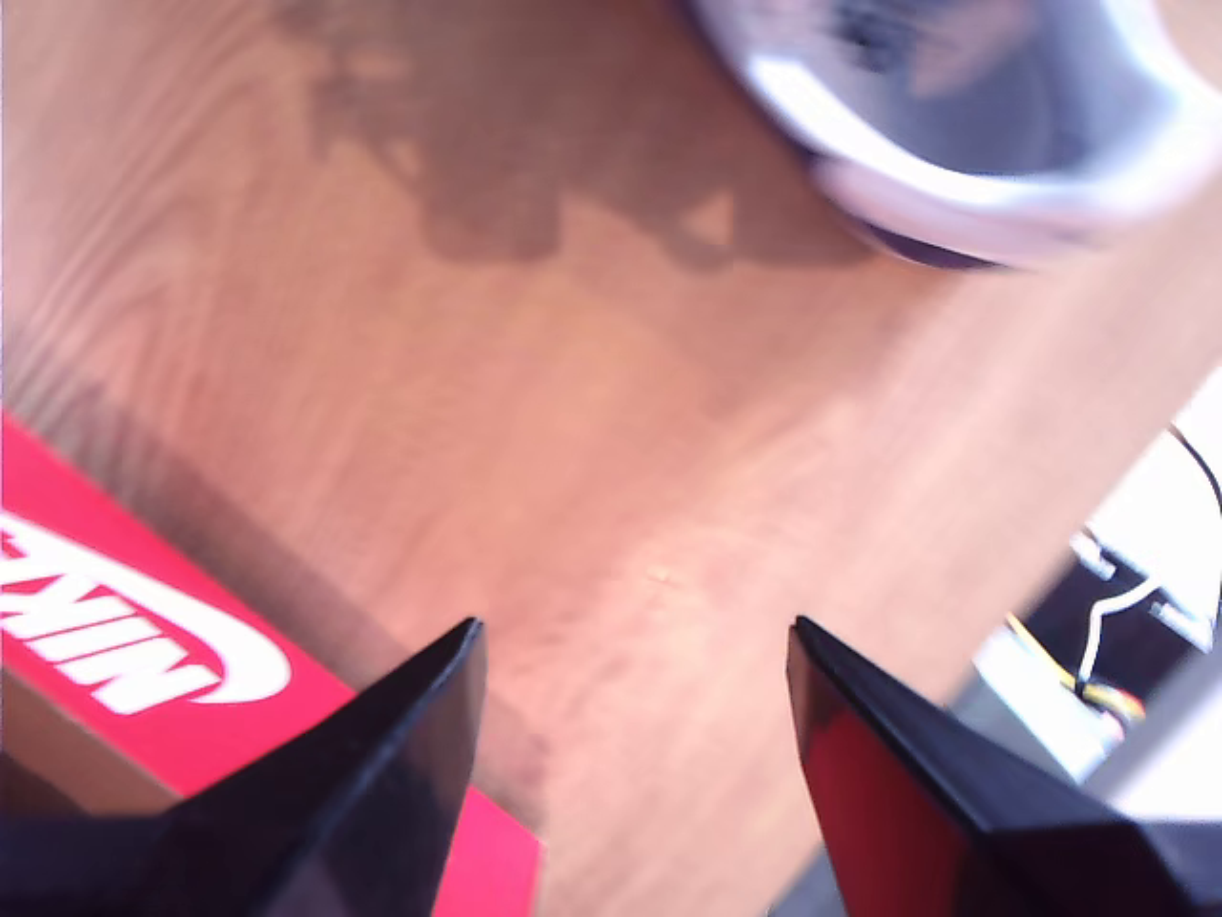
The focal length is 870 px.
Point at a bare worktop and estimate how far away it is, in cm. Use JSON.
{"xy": [575, 423], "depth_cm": 27.9}
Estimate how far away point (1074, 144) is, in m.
0.193
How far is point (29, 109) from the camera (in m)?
0.267
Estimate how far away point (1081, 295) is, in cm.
26.0
